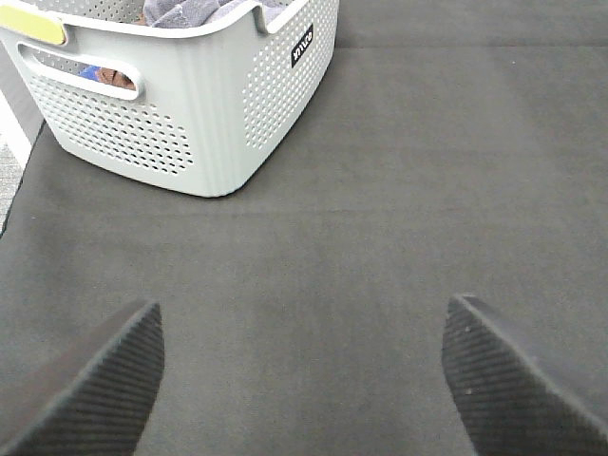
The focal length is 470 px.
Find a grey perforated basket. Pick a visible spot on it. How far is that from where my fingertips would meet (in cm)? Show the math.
Where the fingertips would meet: at (301, 330), depth ≈ 12.1 cm
Grey perforated basket: at (199, 113), depth ≈ 39.3 cm
Forward = object depth − fingertip depth = 39.3 − 12.1 = 27.2 cm
Right of the fingertips ≈ -8.5 cm
Down from the fingertips ≈ -11.0 cm
Straight-line distance = √(forward² + right² + down²) = √(27.2² + (-8.5)² + (-11.0)²) = 30.5 cm
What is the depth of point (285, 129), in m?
0.535
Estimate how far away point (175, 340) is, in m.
0.383
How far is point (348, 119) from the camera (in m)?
0.579
